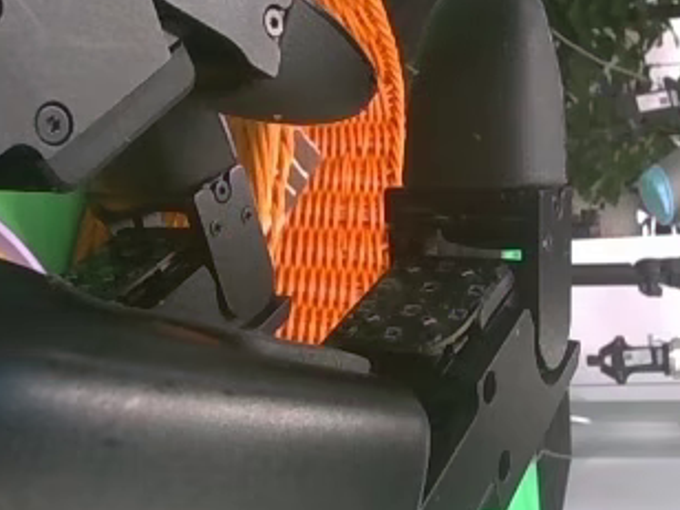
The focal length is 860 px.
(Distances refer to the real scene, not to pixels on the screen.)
[request] need distance point (x=38, y=29) to point (x=199, y=243)
[reply] That's roughly 0.078 meters.
[request] need distance point (x=625, y=396) to point (x=363, y=261)
[reply] That's roughly 1.380 meters.
[request] need distance point (x=672, y=345) to point (x=73, y=416)
[reply] That's roughly 1.566 meters.
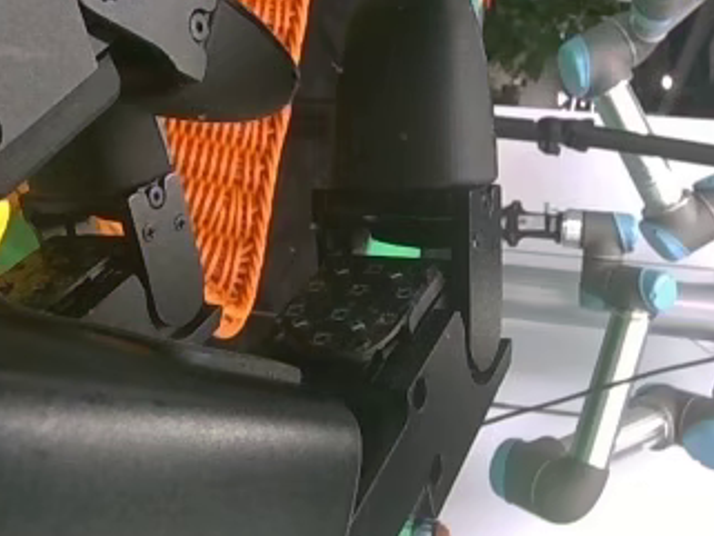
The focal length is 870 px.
[request] need distance point (x=657, y=356) to point (x=465, y=477)
[reply] That's roughly 0.553 meters.
[request] need distance point (x=706, y=199) to point (x=692, y=356)
[reply] That's roughly 0.329 meters.
[request] need distance point (x=672, y=65) to point (x=517, y=32)
[reply] That's roughly 1.662 meters.
